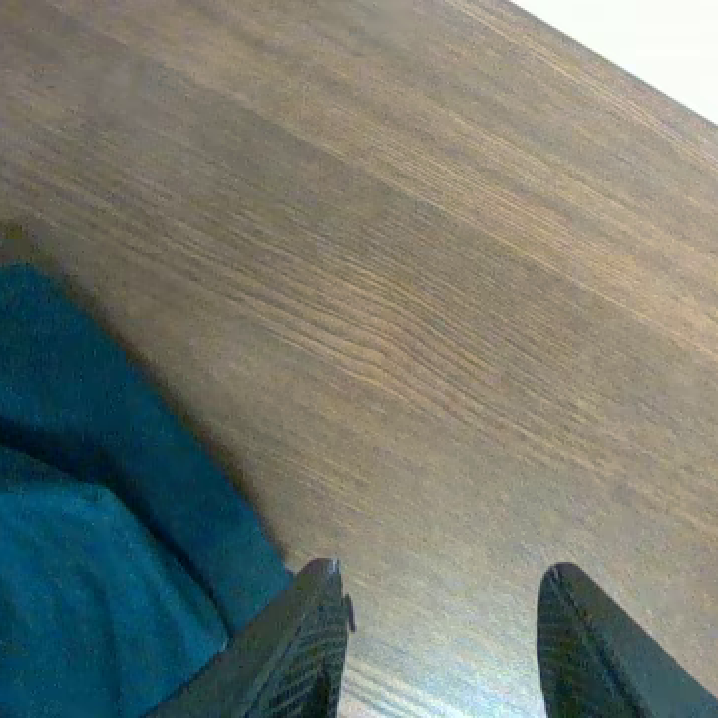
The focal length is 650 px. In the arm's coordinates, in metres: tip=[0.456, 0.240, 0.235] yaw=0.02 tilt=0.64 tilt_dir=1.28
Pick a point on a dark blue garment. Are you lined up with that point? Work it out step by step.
Dark blue garment: pixel (42, 565)
Where the gripper would land, going straight down: (333, 507)
Offset right in the picture ≈ -0.124 m
Offset up in the picture ≈ -0.023 m
Picture right, in the arm's axes = (cos(yaw), sin(yaw)) = (cos(0.02), sin(0.02)) = (1.000, 0.020)
Picture up, in the arm's axes = (-sin(yaw), cos(yaw)) = (-0.020, 1.000)
Move = offset right × picture right + offset up × picture up = -0.124 × (1.000, 0.020) + (-0.023) × (-0.020, 1.000) = (-0.124, -0.025) m
Goal = tip + move = (0.456, 0.240) + (-0.124, -0.025) = (0.332, 0.215) m
Distance to move = √((-0.124)² + (-0.025)²) = 0.126 m
Lined up (within 0.02 m)? 0.126 ≥ 0.02, so no
